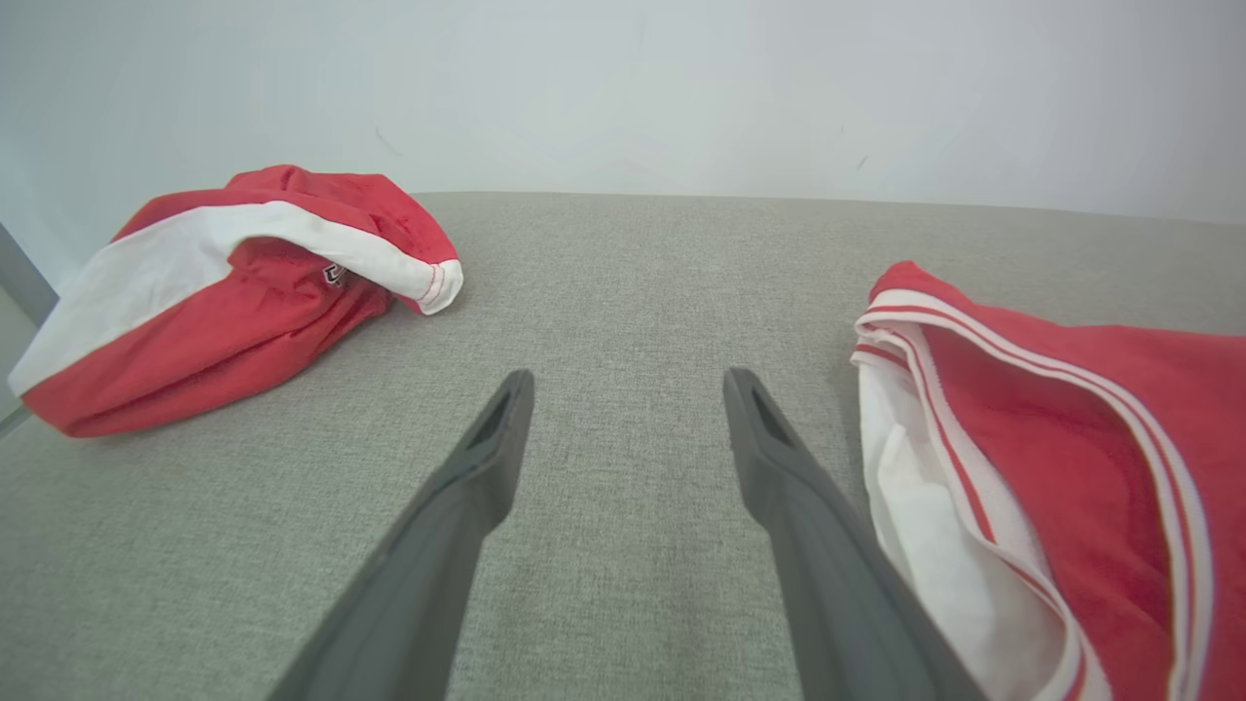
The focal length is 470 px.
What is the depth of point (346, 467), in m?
0.200
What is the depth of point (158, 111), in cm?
57.3
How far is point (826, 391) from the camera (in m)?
0.220
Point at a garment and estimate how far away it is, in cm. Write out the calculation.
Pixel: (248, 269)
Edge pixels: (186, 192), (259, 390)
Apparent size = √((259 − 186)² + (390 − 192)²) = 211 px
True size ≈ 10.2 cm
Depth = focal length × true size / apparent size = 470 × 10.2 / 211 = 22.7 cm
